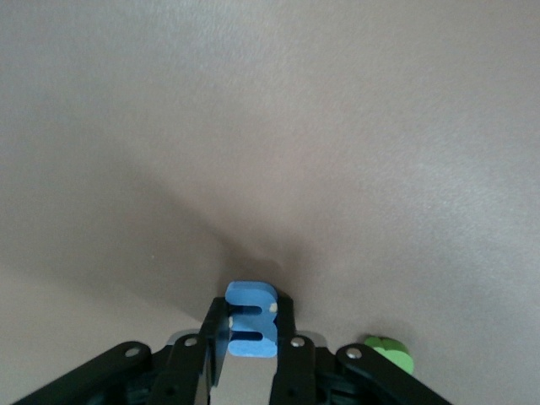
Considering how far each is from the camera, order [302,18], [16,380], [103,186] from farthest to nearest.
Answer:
1. [16,380]
2. [103,186]
3. [302,18]

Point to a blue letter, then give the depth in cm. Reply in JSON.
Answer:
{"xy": [253, 332], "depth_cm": 15.7}

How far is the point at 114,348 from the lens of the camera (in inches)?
4.41

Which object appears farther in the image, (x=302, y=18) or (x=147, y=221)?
(x=147, y=221)

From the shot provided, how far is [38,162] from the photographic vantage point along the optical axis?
147 mm

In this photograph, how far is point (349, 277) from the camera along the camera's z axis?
5.94 inches

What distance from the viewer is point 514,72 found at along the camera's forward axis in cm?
12.7

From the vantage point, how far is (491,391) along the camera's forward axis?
16.1 cm

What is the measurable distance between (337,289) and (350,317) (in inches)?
0.64

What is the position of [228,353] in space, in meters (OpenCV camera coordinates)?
(-0.022, 0.074, 0.164)

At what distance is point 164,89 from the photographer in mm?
136

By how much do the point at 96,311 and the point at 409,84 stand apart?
0.179 m

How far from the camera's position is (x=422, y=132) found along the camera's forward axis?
134 mm

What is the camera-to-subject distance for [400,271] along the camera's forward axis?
0.488ft

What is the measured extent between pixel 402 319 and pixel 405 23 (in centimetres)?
12.8

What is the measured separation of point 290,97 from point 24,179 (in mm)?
127

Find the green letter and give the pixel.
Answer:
(389, 353)

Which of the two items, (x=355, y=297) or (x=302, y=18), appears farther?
(x=355, y=297)

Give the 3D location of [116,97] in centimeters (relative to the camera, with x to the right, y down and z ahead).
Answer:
(-6.6, -4.6, 13.8)
